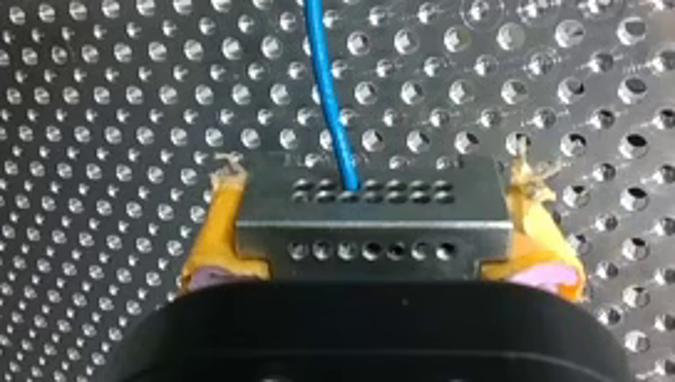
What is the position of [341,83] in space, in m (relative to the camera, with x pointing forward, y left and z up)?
(0.299, -0.001, 0.044)

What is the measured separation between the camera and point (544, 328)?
8.2cm

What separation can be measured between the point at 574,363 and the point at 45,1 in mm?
337

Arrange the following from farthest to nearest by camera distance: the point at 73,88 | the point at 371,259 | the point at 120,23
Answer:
the point at 73,88
the point at 120,23
the point at 371,259

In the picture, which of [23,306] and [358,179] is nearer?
[358,179]

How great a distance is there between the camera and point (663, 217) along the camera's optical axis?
26.2 cm

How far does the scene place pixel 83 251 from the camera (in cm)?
41.9

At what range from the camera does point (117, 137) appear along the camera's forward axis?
0.374 metres

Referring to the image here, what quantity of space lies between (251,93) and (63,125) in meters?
0.119

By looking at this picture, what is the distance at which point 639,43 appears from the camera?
24.1cm

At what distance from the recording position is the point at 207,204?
36.1 cm

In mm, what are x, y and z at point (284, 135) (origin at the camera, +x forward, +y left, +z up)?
(325, 23, 24)

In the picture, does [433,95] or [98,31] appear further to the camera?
[98,31]

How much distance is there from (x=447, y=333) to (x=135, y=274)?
1.144 feet

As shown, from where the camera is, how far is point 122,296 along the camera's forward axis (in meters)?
0.420

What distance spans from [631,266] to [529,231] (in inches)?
6.79

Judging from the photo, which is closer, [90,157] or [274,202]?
[274,202]

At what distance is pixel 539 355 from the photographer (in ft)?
0.255

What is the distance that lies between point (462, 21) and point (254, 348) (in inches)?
8.19

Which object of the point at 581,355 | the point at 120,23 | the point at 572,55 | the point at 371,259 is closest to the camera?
the point at 581,355

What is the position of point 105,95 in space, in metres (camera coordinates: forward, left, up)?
(0.366, 0.113, 0.047)

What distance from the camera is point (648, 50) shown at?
0.789 feet

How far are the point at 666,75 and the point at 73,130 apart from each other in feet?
0.919
